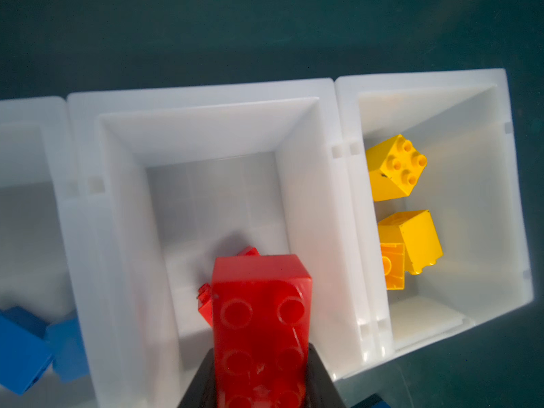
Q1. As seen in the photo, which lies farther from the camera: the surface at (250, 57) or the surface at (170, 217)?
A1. surface at (250, 57)

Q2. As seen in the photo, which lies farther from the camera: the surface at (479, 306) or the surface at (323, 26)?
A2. surface at (323, 26)

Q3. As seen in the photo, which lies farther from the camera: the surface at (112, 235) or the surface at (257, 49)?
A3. surface at (257, 49)

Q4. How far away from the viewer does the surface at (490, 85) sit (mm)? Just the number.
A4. 158

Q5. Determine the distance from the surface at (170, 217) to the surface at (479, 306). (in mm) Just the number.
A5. 241

